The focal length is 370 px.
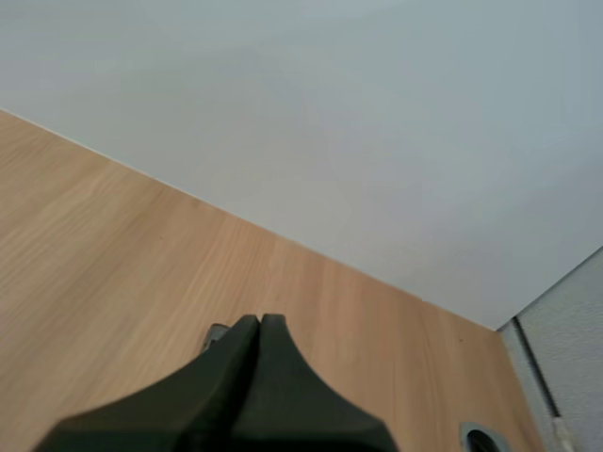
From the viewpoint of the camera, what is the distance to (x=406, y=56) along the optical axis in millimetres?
395

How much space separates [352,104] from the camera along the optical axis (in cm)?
43.2

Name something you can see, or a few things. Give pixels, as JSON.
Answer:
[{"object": "shut wedge", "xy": [216, 332]}]

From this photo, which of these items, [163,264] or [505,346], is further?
[505,346]

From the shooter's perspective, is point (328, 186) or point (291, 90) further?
point (328, 186)

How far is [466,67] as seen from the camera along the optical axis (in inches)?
15.51

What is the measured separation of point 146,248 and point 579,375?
1.905 feet

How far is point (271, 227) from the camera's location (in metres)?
0.551

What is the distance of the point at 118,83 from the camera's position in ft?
1.496

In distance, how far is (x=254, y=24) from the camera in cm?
39.4

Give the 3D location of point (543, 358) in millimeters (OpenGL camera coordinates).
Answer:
(354, -191, -535)

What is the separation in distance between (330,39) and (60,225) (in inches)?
14.26

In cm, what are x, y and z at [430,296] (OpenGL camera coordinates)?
(20.3, -10.7, -58.6)

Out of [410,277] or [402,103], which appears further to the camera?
[410,277]

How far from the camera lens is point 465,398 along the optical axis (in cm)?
47.5

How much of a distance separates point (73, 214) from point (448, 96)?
0.453m

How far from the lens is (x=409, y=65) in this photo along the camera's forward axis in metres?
0.400

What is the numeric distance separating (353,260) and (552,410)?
0.336m
